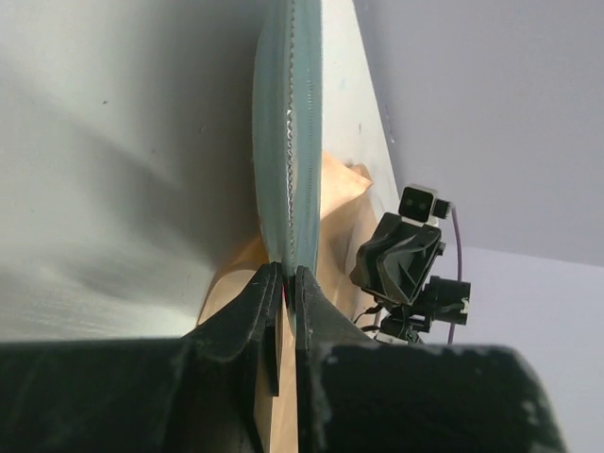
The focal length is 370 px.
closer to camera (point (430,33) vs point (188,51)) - Point (188,51)
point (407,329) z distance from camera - 475 millimetres
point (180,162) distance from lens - 174 millimetres
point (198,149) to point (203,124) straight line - 13 millimetres
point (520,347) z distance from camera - 866 millimetres
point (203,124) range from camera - 186 millimetres
